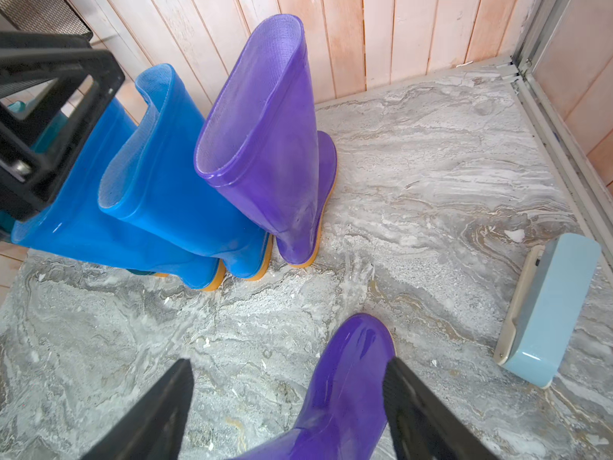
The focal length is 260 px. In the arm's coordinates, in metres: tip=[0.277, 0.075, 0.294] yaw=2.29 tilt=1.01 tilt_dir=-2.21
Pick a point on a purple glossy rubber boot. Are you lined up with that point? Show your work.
Purple glossy rubber boot: at (264, 157)
Spot straight below the gripper: (357, 380)
Offset right in the image ~ -0.037 m
Offset up in the image ~ 0.148 m
Image right, in the arm's axes = (cos(yaw), sin(yaw)) = (cos(2.29), sin(2.29)) = (-0.659, 0.752)
Image up, in the arm's axes = (-sin(yaw), cos(yaw)) = (-0.752, -0.659)
Move = offset right * image right + offset up * image up = -0.037 * (-0.659, 0.752) + 0.148 * (-0.752, -0.659) = (-0.087, -0.125) m
New position = tip + move = (0.277, 0.075) + (-0.087, -0.125) = (0.190, -0.050) m
Distance to move = sqrt((-0.087)**2 + (-0.125)**2) = 0.152 m
Lined up (within 0.02 m)? 0.152 >= 0.02, so no
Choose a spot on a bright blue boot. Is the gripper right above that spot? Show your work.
Bright blue boot: at (155, 194)
Spot straight below the gripper: (357, 380)
Offset right in the image ~ -0.129 m
Offset up in the image ~ 0.124 m
Image right, in the arm's axes = (cos(yaw), sin(yaw)) = (cos(2.29), sin(2.29)) = (-0.659, 0.752)
Image up, in the arm's axes = (-sin(yaw), cos(yaw)) = (-0.752, -0.659)
Move = offset right * image right + offset up * image up = -0.129 * (-0.659, 0.752) + 0.124 * (-0.752, -0.659) = (-0.008, -0.179) m
New position = tip + move = (0.277, 0.075) + (-0.008, -0.179) = (0.269, -0.104) m
Distance to move = sqrt((-0.008)**2 + (-0.179)**2) = 0.179 m
Lined up (within 0.02 m)? 0.179 >= 0.02, so no
